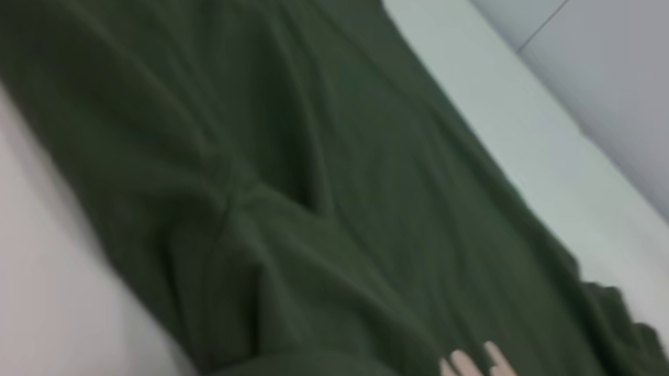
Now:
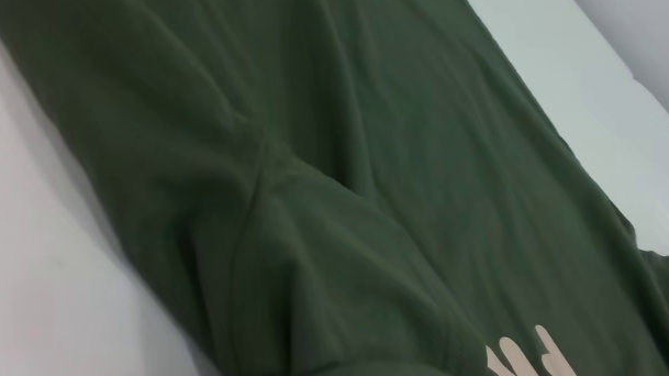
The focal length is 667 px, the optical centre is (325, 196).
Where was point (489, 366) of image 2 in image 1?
[442, 374]
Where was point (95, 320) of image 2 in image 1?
[82, 314]
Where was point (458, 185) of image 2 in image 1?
[414, 218]
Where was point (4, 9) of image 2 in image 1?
[3, 52]
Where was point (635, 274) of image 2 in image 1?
[580, 302]
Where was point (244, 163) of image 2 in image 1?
[216, 183]
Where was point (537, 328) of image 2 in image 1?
[488, 343]
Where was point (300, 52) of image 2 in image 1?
[267, 98]
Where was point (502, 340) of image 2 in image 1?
[455, 352]
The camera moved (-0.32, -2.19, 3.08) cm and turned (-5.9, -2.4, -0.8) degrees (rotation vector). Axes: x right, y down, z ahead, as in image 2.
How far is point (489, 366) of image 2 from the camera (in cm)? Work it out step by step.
Same point in image 1: (442, 374)
Lens distortion: small
Without the rotation = (442, 374) rotated by (5.9, 2.4, 0.8) degrees = (466, 305)
Disparity in y = 305 − 366 = -61 px
Pixels from centre = 305 − 196 = 109 px
Depth = (focal length × move down − pixels from centre × move ahead) ÷ disparity = (667 × (-2.19) − 109 × 3.08) ÷ (-61) = (-1460.73 − 335.72) ÷ (-61) = -1796.45 ÷ (-61) = 29.4 cm
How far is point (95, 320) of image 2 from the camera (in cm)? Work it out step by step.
Same point in image 1: (82, 314)
Lens distortion: small
Without the rotation = (82, 314) rotated by (5.9, 2.4, 0.8) degrees = (115, 240)
Disparity in y = 240 − 320 = -80 px
Pixels from centre = 240 − 196 = 44 px
Depth = (focal length × move down − pixels from centre × move ahead) ÷ disparity = (667 × (-2.19) − 44 × 3.08) ÷ (-80) = (-1460.73 − 135.52) ÷ (-80) = -1596.25 ÷ (-80) = 20.0 cm
